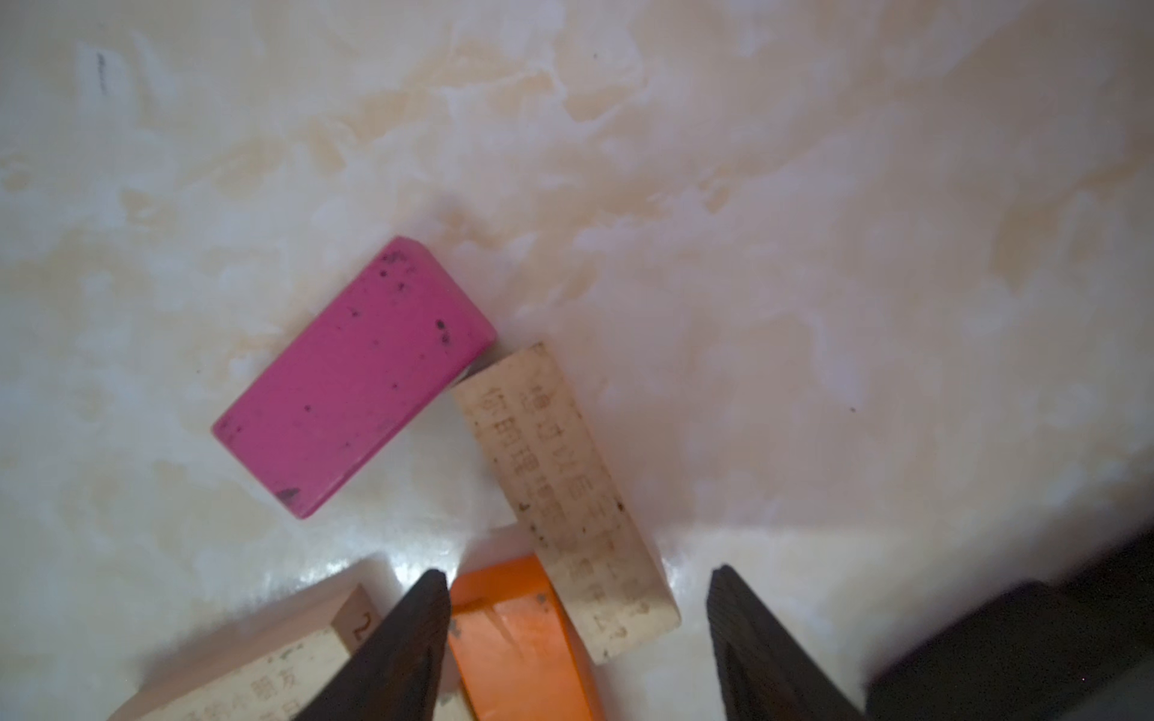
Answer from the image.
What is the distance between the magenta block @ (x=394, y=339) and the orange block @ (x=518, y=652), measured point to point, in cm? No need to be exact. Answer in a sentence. The straight-line distance between the magenta block @ (x=394, y=339) and the orange block @ (x=518, y=652) is 8 cm.
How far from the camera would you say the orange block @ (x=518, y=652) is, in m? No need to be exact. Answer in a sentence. Relative to the camera, the orange block @ (x=518, y=652) sits at a depth of 0.10 m.
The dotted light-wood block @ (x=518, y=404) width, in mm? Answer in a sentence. For the dotted light-wood block @ (x=518, y=404), the width is 24 mm.
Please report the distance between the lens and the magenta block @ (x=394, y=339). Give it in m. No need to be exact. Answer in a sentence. The magenta block @ (x=394, y=339) appears at a camera distance of 0.09 m.
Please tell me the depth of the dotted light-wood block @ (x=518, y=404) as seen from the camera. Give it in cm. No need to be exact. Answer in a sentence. The distance from the camera to the dotted light-wood block @ (x=518, y=404) is 9 cm.
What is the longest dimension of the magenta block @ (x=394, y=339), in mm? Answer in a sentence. The maximum extent of the magenta block @ (x=394, y=339) is roughly 62 mm.
